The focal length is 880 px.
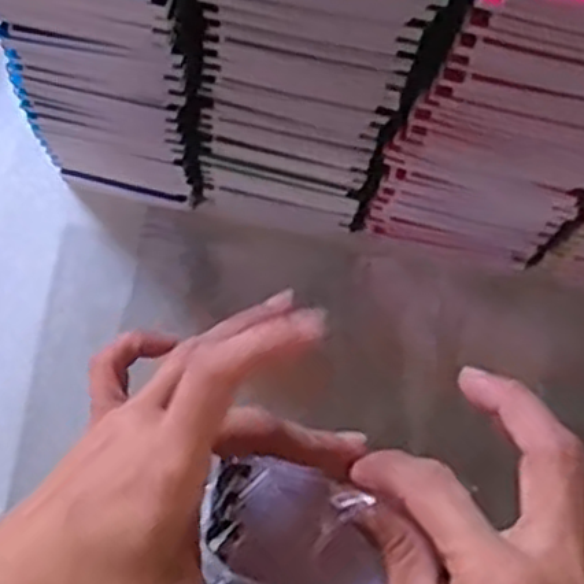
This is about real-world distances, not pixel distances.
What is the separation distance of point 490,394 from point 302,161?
0.171 meters

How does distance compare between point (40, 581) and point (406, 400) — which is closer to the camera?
point (40, 581)

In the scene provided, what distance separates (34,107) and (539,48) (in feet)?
0.810

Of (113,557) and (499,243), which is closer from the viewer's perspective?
(113,557)

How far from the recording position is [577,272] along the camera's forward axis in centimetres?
51.9

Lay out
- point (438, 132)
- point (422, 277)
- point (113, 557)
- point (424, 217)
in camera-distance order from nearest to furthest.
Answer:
point (113, 557) < point (438, 132) < point (424, 217) < point (422, 277)

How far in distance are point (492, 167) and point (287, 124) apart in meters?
0.097

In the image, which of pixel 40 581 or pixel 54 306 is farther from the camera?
pixel 54 306

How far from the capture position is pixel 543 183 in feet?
1.370

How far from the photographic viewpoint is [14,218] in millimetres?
514

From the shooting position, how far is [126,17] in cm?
34.3

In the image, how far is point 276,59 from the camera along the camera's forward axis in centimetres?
37.7

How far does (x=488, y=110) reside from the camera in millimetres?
378

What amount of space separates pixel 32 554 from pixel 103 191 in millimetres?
268

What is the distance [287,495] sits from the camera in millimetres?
353

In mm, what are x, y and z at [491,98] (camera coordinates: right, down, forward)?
(81, -81, 369)

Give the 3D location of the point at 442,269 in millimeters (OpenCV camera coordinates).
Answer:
(85, -15, 529)

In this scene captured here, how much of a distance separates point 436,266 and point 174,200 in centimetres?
15.6

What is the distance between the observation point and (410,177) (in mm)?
444

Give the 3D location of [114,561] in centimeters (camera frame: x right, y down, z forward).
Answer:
(-5.9, 8.6, 29.5)

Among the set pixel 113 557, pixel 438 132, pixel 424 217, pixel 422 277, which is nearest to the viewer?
pixel 113 557

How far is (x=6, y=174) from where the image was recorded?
0.518m

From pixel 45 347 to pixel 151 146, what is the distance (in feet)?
0.440
